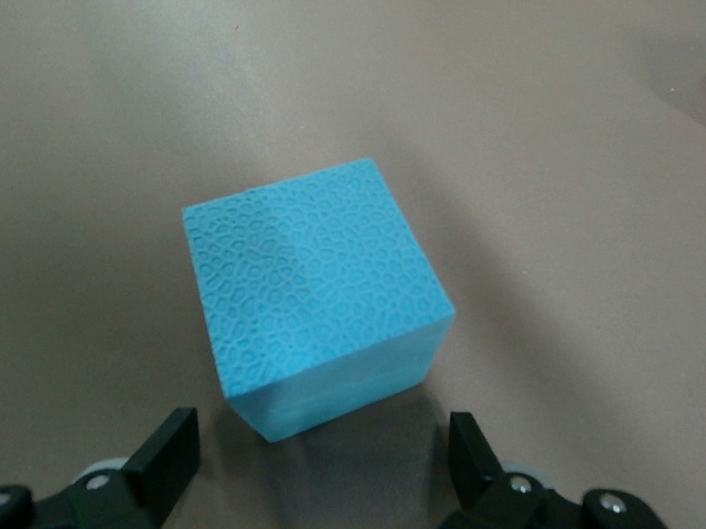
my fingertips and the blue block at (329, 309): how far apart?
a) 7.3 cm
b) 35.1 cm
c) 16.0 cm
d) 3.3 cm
a

